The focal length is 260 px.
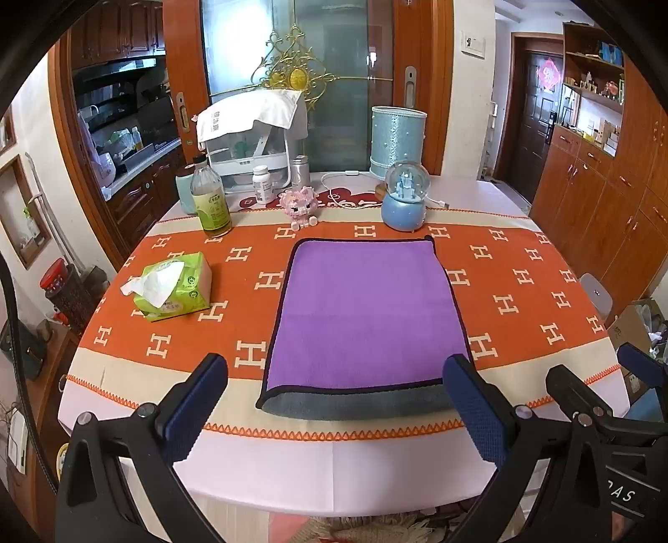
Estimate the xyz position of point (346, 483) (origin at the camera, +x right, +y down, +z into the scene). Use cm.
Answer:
(1.6, 22.6, 22.7)

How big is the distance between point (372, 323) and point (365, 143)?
2.265ft

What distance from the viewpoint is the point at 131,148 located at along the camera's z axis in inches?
46.13

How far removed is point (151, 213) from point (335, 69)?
1.520 metres

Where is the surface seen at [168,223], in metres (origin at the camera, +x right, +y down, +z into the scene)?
(-0.483, -0.177, 0.634)

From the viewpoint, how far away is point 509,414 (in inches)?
2.38

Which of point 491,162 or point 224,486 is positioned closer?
point 224,486

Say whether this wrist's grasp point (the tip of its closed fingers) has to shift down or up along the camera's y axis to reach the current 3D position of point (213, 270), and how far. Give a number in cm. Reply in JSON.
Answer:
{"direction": "up", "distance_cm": 6.1}

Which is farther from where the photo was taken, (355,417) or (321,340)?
(321,340)

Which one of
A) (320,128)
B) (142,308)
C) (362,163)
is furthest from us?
(362,163)

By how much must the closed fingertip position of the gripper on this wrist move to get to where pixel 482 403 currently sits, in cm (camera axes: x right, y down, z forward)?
(5.3, 0.7, -5.9)

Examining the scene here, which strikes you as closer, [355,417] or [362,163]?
[355,417]

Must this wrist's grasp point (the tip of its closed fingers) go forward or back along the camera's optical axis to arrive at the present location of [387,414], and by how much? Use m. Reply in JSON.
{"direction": "forward", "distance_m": 0.144}

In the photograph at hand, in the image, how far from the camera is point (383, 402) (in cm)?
27.7

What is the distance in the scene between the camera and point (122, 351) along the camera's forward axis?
337 millimetres

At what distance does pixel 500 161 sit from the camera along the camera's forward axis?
2529mm

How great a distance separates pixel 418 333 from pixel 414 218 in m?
0.268

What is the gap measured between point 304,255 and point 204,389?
0.412 metres

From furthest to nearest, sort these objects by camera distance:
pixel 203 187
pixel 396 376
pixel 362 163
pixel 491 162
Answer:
pixel 491 162, pixel 362 163, pixel 203 187, pixel 396 376

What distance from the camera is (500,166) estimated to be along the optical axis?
2.590m

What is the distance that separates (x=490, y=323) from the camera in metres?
0.370

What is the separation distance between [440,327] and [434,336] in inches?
0.82

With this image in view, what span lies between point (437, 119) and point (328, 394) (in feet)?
2.796

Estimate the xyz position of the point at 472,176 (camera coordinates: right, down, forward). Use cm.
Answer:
(53.0, -40.3, 81.0)

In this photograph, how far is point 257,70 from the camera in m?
0.589

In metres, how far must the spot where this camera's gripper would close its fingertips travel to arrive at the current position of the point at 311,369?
0.216

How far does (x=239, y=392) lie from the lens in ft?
1.010
